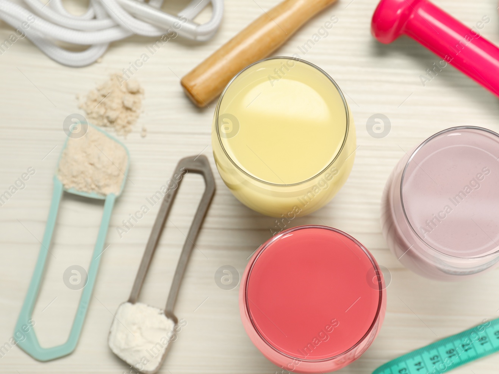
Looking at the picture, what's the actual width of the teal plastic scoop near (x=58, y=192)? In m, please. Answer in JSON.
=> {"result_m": 0.036}
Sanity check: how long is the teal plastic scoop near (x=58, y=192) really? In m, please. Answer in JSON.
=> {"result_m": 0.142}
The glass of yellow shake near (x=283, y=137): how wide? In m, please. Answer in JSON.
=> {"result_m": 0.083}
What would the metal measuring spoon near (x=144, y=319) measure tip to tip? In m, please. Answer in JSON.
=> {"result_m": 0.129}
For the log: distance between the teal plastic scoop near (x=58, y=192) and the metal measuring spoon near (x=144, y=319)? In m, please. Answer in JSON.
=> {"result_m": 0.094}
